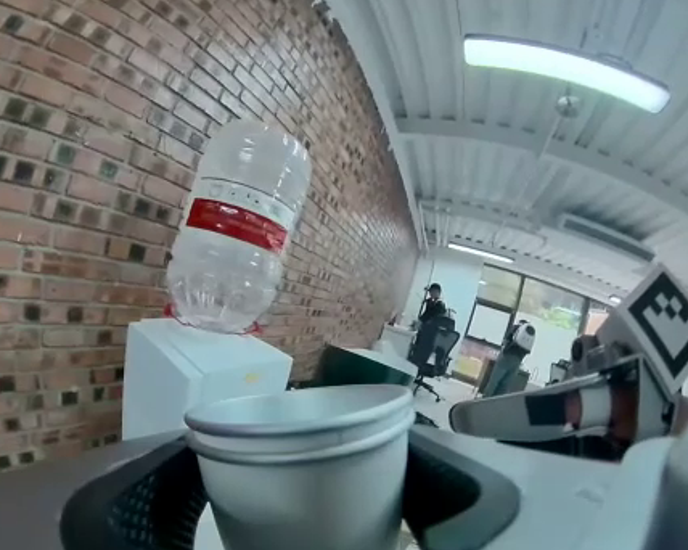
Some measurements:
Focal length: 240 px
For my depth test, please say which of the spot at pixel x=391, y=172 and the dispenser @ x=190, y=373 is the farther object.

The spot at pixel x=391, y=172.

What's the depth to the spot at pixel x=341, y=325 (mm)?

Roughly 1984 mm.

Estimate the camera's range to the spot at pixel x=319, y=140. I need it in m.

Roughly 1.158 m.

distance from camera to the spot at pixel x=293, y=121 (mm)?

Roughly 964 mm.

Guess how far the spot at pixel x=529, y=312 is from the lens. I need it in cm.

Roughly 445.1 cm.

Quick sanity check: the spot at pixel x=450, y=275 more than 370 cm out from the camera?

Yes.

